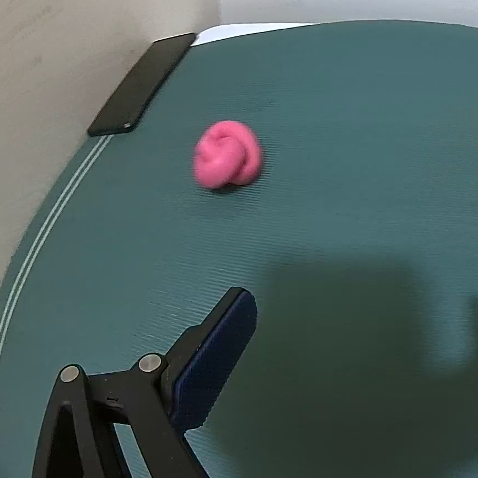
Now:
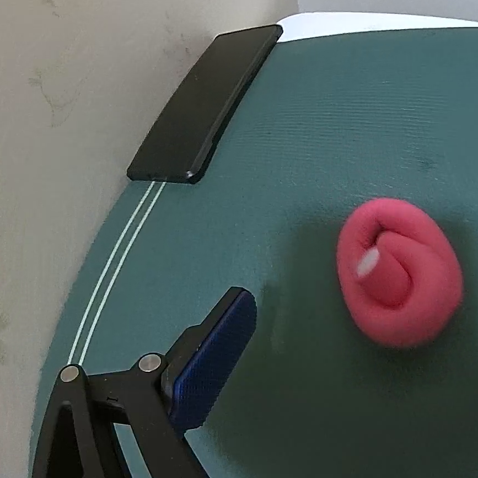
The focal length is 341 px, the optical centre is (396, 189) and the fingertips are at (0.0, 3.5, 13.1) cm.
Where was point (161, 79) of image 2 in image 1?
[113, 70]
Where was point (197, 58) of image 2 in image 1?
[139, 57]
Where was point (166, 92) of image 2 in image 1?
[116, 80]
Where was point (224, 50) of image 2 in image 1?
[156, 52]
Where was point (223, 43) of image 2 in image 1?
[156, 47]
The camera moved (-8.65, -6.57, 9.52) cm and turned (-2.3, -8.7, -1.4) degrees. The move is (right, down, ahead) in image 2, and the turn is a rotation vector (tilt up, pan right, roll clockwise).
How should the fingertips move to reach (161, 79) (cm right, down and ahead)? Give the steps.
Same point in image 1: (113, 70)
Lens distortion: too large to triangulate
Estimated depth ≈ 20.7 cm
Right of the camera ≈ -18.2 cm
Down from the camera ≈ -8.5 cm
Offset = (right, down, depth) - fingertips = (-18.2, -8.5, 20.7) - (0.0, 3.5, 13.1) = (-18.2, -12.0, 7.6) cm
Is that point where the fingertips would close? no
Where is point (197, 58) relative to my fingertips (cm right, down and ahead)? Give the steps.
Same point in image 1: (139, 57)
Lens distortion: too large to triangulate
Estimated depth ≈ 24.7 cm
Right of the camera ≈ -17.6 cm
Down from the camera ≈ -11.6 cm
Offset = (right, down, depth) - fingertips = (-17.6, -11.6, 24.7) - (0.0, 3.5, 13.1) = (-17.6, -15.1, 11.6) cm
Is that point where the fingertips would close? no
